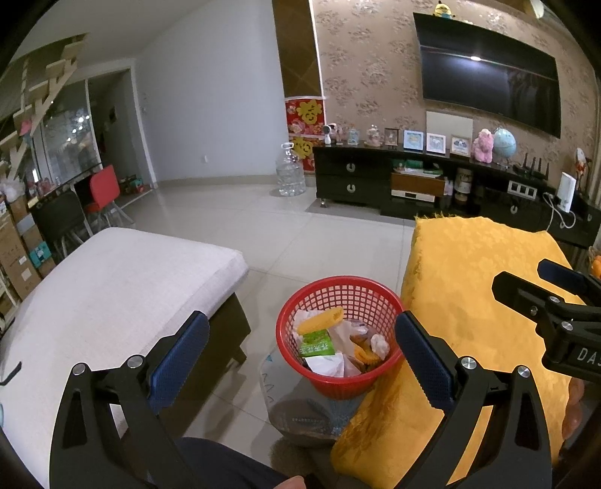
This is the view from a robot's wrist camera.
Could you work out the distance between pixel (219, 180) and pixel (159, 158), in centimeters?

122.4 cm

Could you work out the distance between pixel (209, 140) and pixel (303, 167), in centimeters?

113.2 cm

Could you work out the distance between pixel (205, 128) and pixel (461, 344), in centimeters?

259.8 cm

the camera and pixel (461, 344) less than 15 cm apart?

nope

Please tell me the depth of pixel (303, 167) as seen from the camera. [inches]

72.8 in

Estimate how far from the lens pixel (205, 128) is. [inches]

81.0 in

